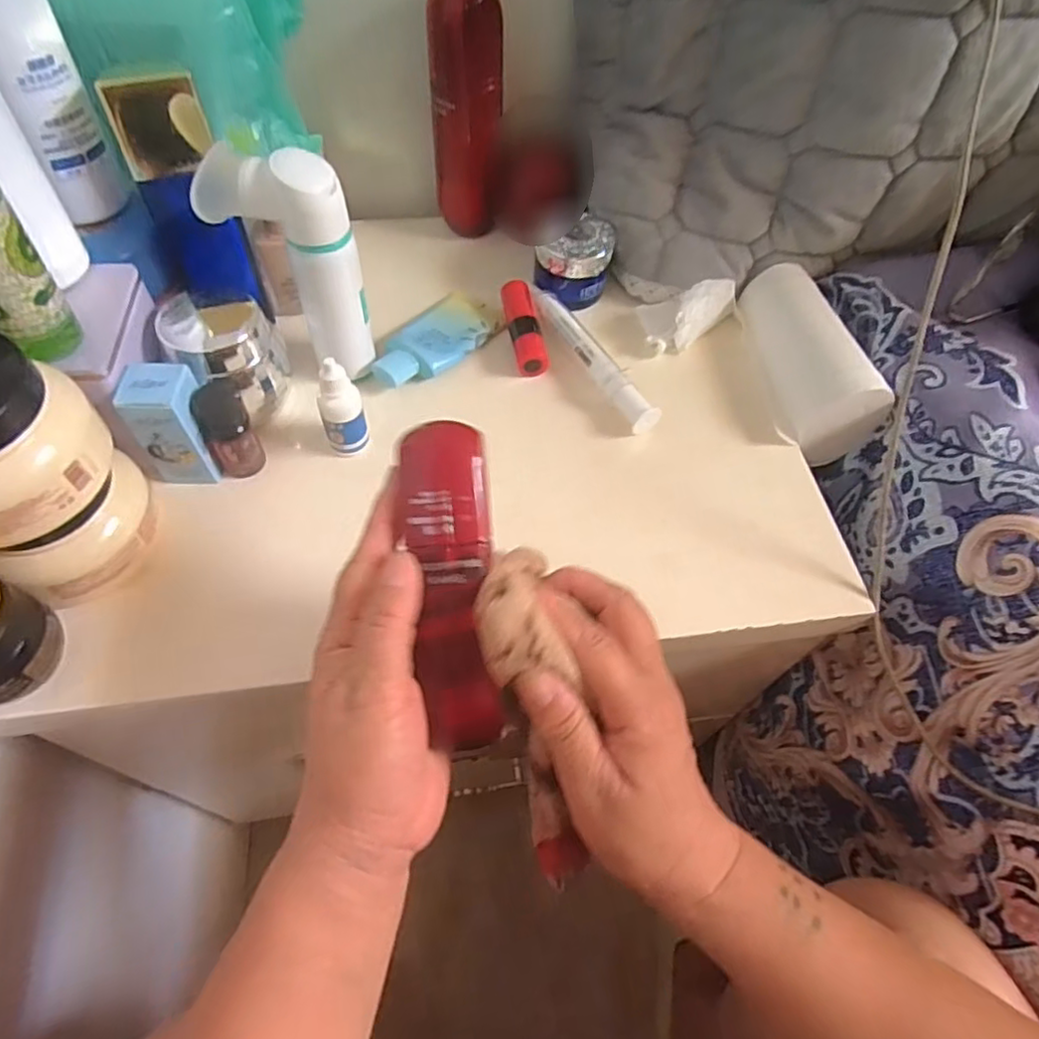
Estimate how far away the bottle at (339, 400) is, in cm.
37.8
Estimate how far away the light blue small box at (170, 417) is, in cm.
36.9
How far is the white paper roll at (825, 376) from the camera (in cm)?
44.9
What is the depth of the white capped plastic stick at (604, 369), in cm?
45.6
